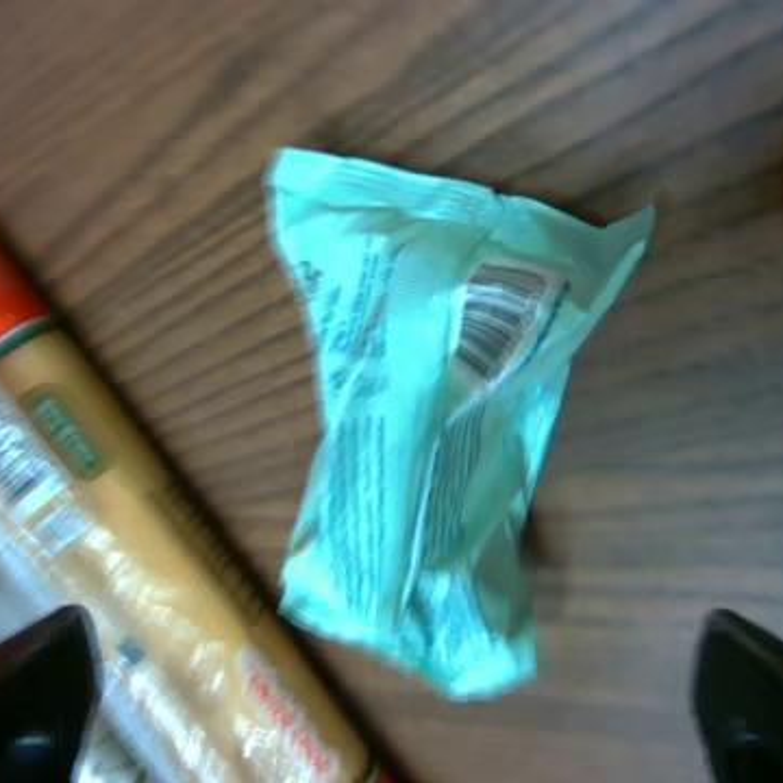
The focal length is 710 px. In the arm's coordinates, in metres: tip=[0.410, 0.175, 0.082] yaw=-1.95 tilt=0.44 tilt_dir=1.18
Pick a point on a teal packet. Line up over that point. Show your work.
Teal packet: at (457, 283)
Where the gripper would land: (544, 412)
Gap right in the image ≈ -0.014 m
Gap up in the image ≈ 0.033 m
Image right, in the arm's axes = (cos(yaw), sin(yaw)) = (cos(-1.95), sin(-1.95)) = (-0.370, -0.929)
Image up, in the arm's axes = (-sin(yaw), cos(yaw)) = (0.929, -0.370)
Move = gap right × image right + gap up × image up = -0.014 × (-0.370, -0.929) + 0.033 × (0.929, -0.370) = (0.036, 0.001) m
New position = tip + move = (0.410, 0.175) + (0.036, 0.001) = (0.446, 0.176) m
Distance to move = √(0.036² + 0.001²) = 0.036 m
Lined up before the move (within 0.02 m)? 0.036 ≥ 0.02, so no
